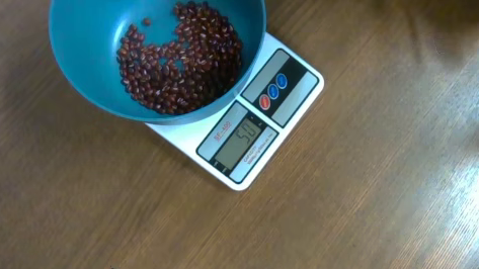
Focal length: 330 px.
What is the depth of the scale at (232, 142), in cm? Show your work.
Real size ≈ 15.2 cm
Edge pixels: (195, 161), (284, 46)
Size in pixels = √((284 - 195)² + (161 - 46)²) = 145 px
Depth = focal length · real size / size in pixels = 330 · 15.2 / 145 = 34.6 cm
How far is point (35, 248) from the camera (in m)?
0.322
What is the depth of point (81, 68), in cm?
26.7
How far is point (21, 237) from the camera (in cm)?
32.3
